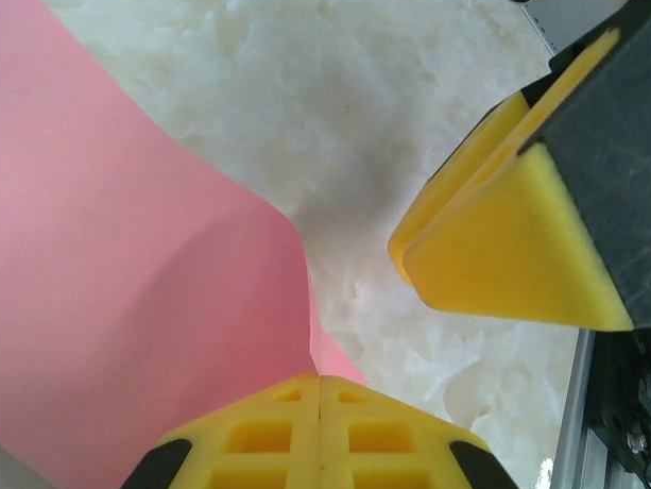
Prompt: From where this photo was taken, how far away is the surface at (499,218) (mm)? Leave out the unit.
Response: 63

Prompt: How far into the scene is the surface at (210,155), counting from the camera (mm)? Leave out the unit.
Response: 154

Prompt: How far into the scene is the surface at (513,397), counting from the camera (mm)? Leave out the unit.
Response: 219

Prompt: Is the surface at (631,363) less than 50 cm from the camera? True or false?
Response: true

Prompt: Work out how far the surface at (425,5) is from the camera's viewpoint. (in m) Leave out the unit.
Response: 0.280

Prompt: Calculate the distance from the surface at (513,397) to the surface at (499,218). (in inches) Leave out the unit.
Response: 7.5

